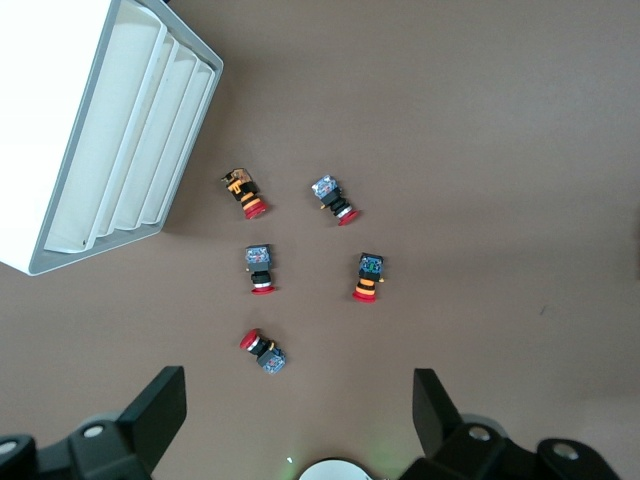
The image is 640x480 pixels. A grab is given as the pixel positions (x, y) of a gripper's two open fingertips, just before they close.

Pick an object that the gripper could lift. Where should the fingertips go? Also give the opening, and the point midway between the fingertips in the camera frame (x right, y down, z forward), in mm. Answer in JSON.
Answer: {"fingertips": [[352, 273], [386, 279]], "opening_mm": 56, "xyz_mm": [76, 52, 636]}

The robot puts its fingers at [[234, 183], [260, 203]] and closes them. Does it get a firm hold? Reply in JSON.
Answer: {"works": false, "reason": "too_narrow"}

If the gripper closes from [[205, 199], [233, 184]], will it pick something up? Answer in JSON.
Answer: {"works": false, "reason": "finger_hits_object"}

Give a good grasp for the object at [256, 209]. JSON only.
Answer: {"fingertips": [[234, 202], [260, 182]]}

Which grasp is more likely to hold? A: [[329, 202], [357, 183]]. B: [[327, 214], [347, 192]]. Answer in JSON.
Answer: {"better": "B", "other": "finger_hits_object"}

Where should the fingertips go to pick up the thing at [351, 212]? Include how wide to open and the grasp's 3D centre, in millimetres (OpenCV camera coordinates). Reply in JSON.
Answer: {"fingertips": [[321, 210], [348, 190]], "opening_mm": 53, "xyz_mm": [18, -70, 615]}

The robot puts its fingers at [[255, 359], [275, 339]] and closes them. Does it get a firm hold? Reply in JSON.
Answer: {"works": true}

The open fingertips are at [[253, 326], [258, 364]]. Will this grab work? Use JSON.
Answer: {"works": true}

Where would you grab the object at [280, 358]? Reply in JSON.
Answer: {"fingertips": [[254, 359], [276, 338]]}

